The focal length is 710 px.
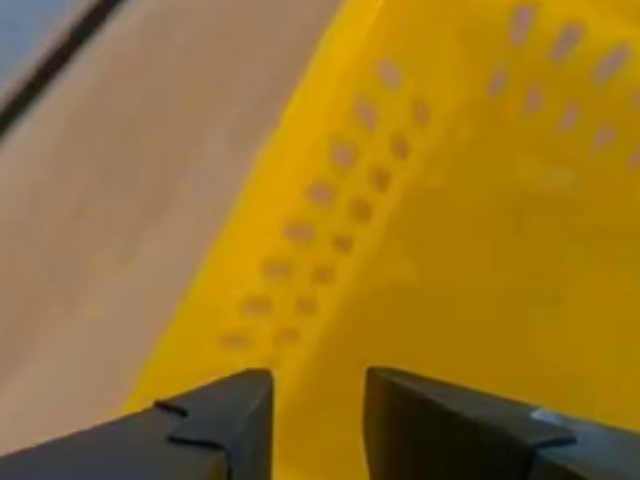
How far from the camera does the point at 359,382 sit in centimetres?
15.7

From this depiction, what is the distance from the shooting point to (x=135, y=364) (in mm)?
166

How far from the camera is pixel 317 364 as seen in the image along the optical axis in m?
0.158

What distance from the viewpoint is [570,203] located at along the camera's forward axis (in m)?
0.153

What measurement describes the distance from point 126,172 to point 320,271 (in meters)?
0.055

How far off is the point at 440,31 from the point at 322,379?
0.076 meters

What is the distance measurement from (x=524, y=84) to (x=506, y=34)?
1.2 cm

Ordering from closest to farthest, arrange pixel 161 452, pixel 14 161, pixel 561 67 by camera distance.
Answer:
pixel 161 452
pixel 561 67
pixel 14 161

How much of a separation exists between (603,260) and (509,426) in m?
0.096

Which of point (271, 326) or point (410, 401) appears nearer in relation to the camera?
point (410, 401)

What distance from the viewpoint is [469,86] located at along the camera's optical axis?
15.1 centimetres

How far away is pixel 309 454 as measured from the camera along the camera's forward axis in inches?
6.19

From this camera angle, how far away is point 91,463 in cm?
5.6

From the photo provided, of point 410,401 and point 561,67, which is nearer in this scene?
point 410,401

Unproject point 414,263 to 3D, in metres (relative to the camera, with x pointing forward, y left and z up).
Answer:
(0.157, -0.020, -0.005)

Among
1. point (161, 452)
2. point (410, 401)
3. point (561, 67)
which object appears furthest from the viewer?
point (561, 67)

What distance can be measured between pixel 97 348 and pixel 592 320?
112 millimetres

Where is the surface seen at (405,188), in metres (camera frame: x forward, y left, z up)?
(0.156, -0.018, 0.011)

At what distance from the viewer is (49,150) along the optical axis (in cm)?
17.2

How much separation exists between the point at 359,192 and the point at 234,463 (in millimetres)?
92

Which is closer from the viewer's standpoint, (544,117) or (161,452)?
(161,452)

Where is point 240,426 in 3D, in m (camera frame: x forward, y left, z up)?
(0.071, 0.008, -0.019)

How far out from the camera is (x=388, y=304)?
0.157m
